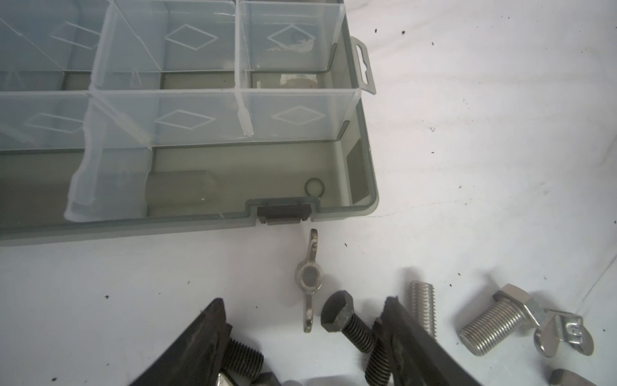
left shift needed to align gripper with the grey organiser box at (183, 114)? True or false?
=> true
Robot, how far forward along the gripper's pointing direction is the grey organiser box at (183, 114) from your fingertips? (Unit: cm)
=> 8 cm
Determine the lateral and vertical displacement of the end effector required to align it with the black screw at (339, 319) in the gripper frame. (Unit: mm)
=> 21 mm right, 35 mm down
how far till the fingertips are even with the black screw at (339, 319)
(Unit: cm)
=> 2 cm
